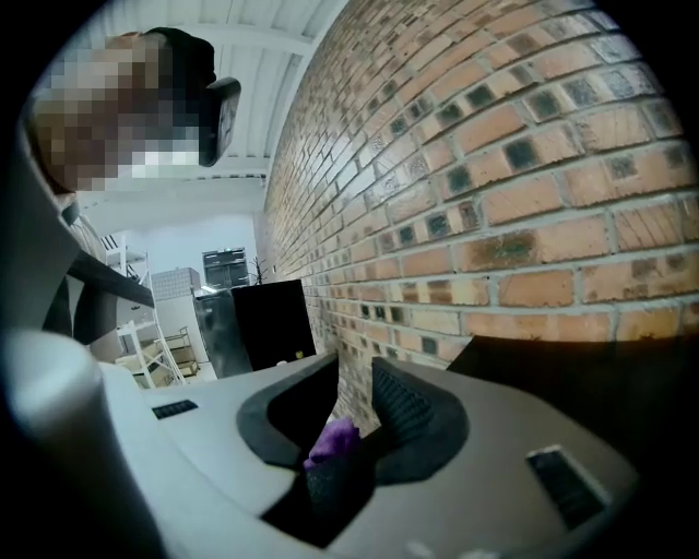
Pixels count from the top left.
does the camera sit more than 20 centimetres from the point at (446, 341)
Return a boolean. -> True
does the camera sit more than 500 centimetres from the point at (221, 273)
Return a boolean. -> False
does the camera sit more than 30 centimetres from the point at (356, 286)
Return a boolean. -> True
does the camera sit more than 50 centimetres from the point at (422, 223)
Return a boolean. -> False
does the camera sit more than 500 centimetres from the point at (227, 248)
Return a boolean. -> False
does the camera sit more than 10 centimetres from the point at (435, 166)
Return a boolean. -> True
